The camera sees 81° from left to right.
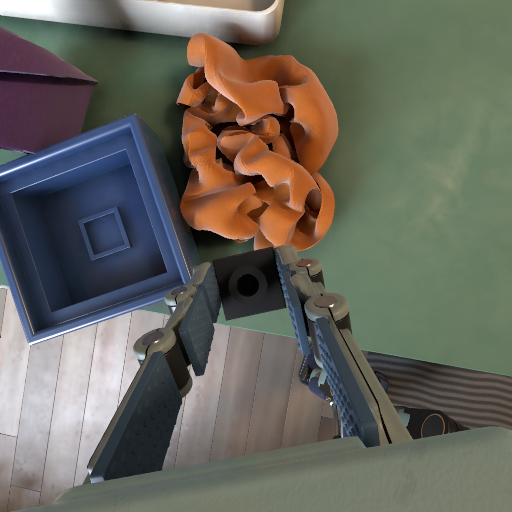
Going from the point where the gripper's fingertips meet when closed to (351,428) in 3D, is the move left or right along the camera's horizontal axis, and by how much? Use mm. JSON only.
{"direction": "right", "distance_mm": 28}

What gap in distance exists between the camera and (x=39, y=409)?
4.227ft

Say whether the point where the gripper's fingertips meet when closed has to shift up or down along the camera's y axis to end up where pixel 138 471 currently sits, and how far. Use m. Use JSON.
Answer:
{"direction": "down", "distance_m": 0.040}

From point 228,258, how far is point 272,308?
0.040 m

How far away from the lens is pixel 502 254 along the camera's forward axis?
33.5 cm

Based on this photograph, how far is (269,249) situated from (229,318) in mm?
48

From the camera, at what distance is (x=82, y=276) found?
35.6 centimetres

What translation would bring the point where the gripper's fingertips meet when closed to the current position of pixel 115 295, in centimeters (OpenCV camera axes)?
(-14.4, 2.5, 14.7)

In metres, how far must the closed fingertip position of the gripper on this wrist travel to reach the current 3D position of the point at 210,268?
0.025

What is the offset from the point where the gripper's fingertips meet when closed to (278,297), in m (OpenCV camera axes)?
(0.018, 0.007, 0.009)

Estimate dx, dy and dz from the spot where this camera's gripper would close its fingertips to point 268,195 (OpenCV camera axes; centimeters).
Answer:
(1.8, -8.0, 14.2)

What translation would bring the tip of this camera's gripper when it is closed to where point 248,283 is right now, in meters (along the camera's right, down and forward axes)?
(0.000, -0.001, 0.010)

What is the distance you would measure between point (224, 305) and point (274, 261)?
40 millimetres

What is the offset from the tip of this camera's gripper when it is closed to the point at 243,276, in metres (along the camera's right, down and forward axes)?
(-0.003, -0.005, 0.010)

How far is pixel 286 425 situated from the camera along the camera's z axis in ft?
3.997

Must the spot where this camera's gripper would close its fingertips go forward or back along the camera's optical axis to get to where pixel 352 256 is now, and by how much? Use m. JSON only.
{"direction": "forward", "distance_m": 0.177}

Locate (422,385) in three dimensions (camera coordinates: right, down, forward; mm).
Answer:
(655, 509, 1173)

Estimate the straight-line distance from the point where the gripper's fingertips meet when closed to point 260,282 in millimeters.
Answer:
8

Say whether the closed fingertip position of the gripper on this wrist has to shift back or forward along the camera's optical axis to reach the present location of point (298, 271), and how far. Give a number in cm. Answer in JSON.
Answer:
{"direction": "back", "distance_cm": 2.7}

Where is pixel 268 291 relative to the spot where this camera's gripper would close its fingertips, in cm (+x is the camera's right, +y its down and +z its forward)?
(1.2, 0.4, 0.9)
